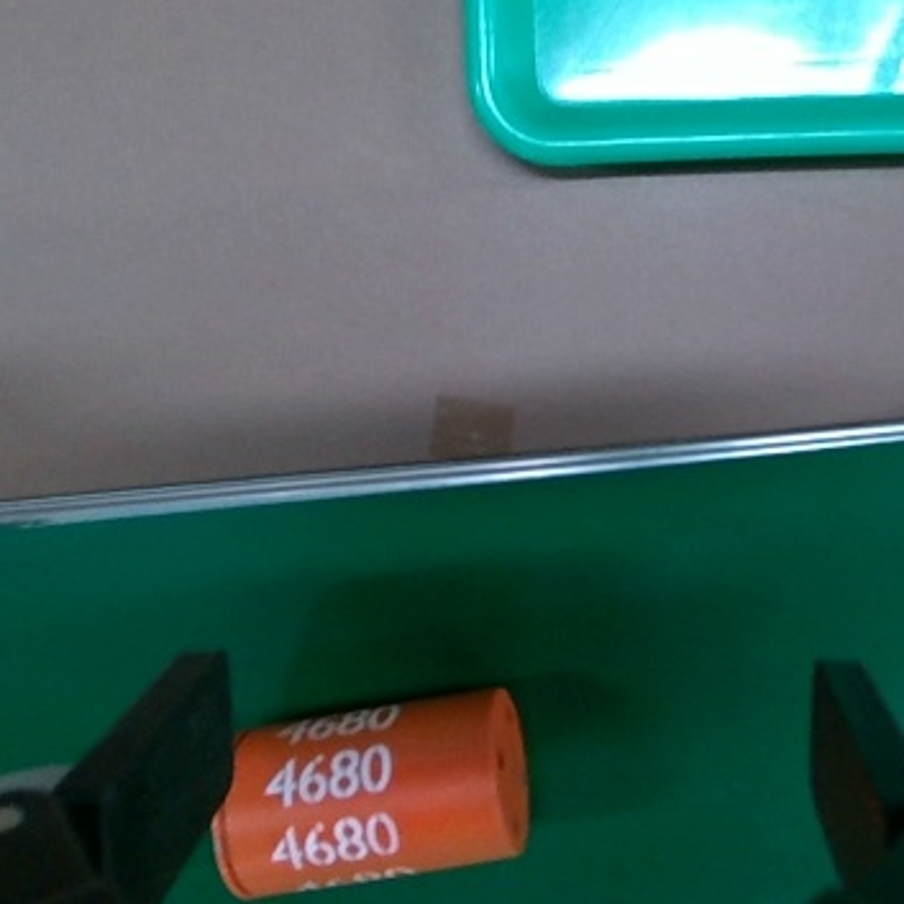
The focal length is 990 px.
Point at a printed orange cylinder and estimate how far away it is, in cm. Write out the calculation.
Position in the image: (364, 795)
Edge pixels: (354, 710), (383, 879)
Apparent size = √((383 - 354)² + (879 - 710)²) = 171 px
Actual size ≈ 4.2 cm
Depth = focal length · actual size / apparent size = 990 · 4.2 / 171 = 24.3 cm
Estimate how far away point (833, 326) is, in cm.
35.4
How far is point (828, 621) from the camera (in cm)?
29.1
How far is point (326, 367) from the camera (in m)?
0.36
